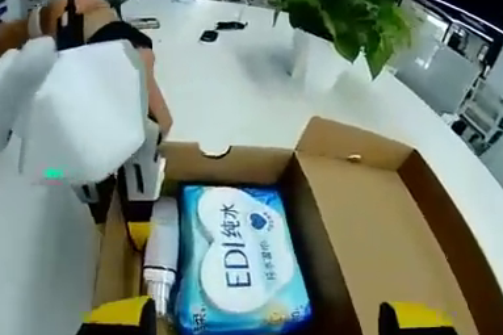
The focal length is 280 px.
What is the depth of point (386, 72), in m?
1.01
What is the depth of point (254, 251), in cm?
20.6
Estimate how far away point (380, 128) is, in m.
0.58
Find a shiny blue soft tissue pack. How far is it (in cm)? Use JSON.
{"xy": [240, 285], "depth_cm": 18.3}
